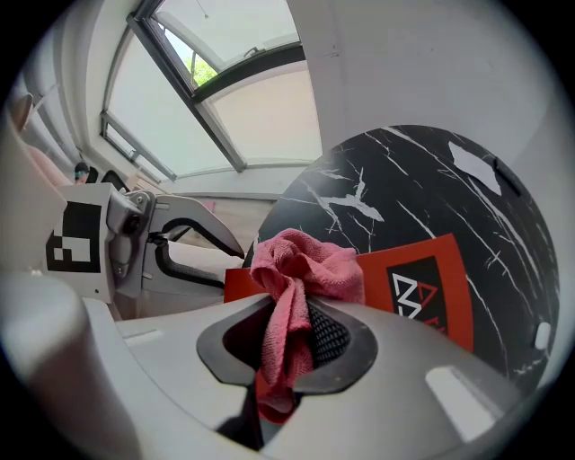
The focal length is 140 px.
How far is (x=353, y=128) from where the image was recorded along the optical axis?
46.2 cm

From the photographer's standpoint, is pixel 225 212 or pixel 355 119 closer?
pixel 355 119

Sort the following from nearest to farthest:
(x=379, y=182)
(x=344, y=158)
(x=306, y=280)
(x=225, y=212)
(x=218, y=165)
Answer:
(x=306, y=280)
(x=379, y=182)
(x=344, y=158)
(x=225, y=212)
(x=218, y=165)

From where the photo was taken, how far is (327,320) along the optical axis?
0.215ft

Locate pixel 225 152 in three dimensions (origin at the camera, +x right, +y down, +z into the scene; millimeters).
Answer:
(-585, -677, 1107)

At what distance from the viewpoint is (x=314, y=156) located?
1.066 metres

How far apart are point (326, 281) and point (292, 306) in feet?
0.101

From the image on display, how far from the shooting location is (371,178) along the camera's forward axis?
0.607ft

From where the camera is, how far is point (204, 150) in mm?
1239

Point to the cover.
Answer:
(422, 278)

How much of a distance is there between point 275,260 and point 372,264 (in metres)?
0.086

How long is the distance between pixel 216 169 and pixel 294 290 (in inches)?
71.81

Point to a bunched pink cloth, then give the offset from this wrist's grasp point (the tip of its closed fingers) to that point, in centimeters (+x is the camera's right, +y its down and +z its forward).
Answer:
[301, 269], offset (1.7, -1.8, -0.2)

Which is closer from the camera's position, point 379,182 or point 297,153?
point 379,182

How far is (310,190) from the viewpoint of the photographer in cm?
20.7

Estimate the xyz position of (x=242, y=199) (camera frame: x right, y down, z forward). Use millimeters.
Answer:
(-457, -255, 1294)

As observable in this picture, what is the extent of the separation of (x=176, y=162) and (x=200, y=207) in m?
2.302

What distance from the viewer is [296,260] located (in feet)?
0.343

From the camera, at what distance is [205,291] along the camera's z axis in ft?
0.420
